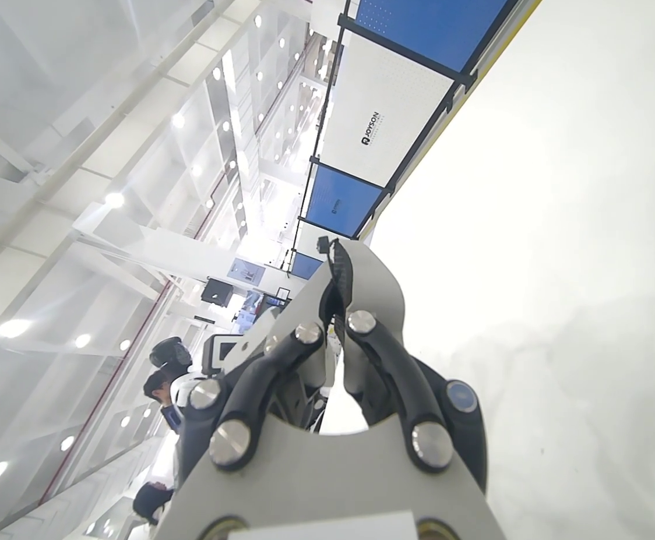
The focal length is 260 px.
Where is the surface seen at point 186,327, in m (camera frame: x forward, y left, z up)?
(5.469, 2.724, -1.101)

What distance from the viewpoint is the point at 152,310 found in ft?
16.377

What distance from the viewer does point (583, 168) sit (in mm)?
151

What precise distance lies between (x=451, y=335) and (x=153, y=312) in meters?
5.719

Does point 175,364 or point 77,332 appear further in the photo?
point 77,332

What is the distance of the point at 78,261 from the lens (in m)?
3.893

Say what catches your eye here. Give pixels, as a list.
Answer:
- zip tie (326, 243)

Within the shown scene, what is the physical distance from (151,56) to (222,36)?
1.025 meters

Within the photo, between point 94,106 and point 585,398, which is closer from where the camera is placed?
point 585,398

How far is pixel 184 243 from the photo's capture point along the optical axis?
4070 millimetres

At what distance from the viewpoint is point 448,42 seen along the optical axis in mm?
1484

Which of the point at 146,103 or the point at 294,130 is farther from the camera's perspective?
the point at 294,130

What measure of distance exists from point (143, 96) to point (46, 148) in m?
1.247

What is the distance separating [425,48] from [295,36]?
538.5 centimetres

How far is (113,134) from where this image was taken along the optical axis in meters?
3.411

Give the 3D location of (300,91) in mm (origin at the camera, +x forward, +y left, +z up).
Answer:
(5750, 582, 4035)

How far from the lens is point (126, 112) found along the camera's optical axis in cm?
350.0

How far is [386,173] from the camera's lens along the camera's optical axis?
247.9 cm
